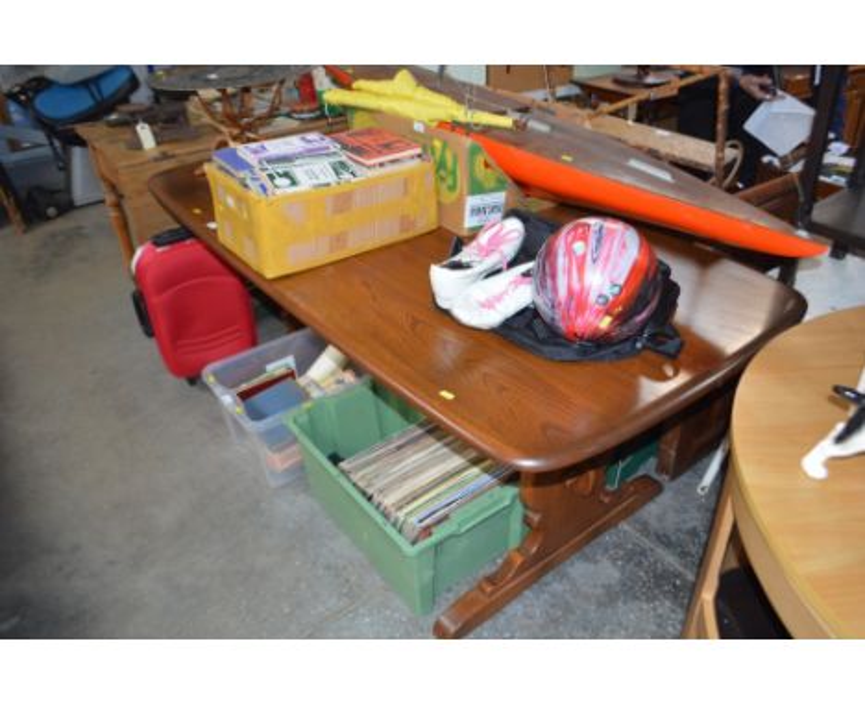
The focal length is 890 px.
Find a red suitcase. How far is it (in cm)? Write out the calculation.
Position in the image: (191, 304)
Edges: (154, 239), (220, 357)
Span in pixels = sqrt((220 - 154)**2 + (357 - 239)**2) = 135 px
Real span ~ 40.0 cm
Depth = focal length * real span / span in pixels = 890 * 40.0 / 135 = 263.7 cm
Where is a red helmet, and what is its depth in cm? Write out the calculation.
Position in the image: (596, 279)
Edges: (535, 279), (660, 281)
Span in pixels = sqrt((660 - 535)**2 + (281 - 279)**2) = 125 px
Real span ~ 22.4 cm
Depth = focal length * real span / span in pixels = 890 * 22.4 / 125 = 159.5 cm
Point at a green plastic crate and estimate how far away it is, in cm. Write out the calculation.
Position in the image: (370, 525)
Edges: (302, 405), (475, 572)
Span in pixels = sqrt((475 - 302)**2 + (572 - 405)**2) = 240 px
Real span ~ 55.6 cm
Depth = focal length * real span / span in pixels = 890 * 55.6 / 240 = 206.2 cm
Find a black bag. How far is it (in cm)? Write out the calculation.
Position in the image: (572, 350)
Edges: (451, 254), (681, 350)
Span in pixels = sqrt((681 - 451)**2 + (350 - 254)**2) = 249 px
Real span ~ 46.1 cm
Depth = focal length * real span / span in pixels = 890 * 46.1 / 249 = 164.8 cm
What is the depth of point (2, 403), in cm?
277.5
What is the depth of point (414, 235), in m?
2.050
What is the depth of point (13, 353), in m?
3.037
